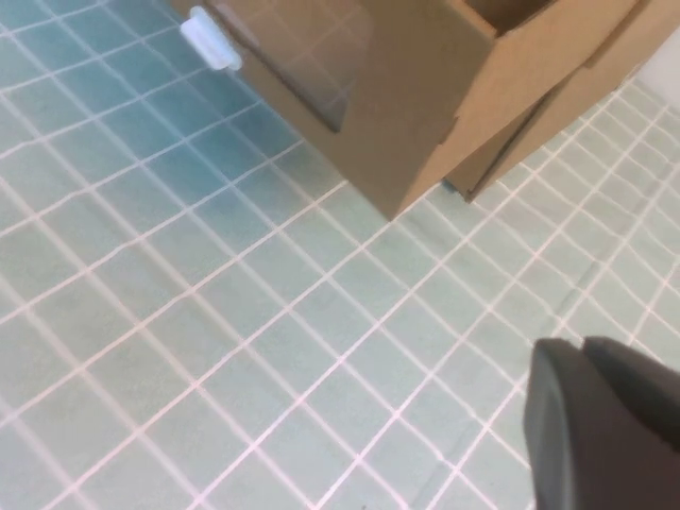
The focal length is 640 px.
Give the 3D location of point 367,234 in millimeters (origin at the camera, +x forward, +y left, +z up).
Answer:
(470, -26, 21)

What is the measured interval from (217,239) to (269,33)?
16.0 cm

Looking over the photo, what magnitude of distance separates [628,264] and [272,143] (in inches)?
12.29

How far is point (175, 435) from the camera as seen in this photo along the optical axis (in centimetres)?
34.8

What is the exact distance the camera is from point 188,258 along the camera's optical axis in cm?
41.1

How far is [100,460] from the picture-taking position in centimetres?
32.9

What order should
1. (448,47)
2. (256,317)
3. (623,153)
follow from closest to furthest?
1. (448,47)
2. (256,317)
3. (623,153)

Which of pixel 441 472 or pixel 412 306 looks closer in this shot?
pixel 441 472

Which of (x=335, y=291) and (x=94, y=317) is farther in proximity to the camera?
(x=335, y=291)

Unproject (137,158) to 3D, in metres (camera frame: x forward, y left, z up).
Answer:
(0.443, 0.133, 0.071)

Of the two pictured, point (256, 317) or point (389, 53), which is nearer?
point (389, 53)

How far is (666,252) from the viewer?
568 mm

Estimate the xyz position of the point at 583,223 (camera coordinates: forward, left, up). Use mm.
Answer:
(553, -216, 33)

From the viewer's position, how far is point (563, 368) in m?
0.100

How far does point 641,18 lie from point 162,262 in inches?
12.84

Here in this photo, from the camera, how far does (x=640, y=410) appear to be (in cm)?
8.8

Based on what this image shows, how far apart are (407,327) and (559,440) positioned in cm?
35.5

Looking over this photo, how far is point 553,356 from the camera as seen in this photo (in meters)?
0.105

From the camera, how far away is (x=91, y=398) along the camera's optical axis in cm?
34.5

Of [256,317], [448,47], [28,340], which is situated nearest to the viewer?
[448,47]

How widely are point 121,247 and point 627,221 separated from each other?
429 mm

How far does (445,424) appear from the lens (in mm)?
403

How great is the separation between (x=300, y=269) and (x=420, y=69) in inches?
8.47
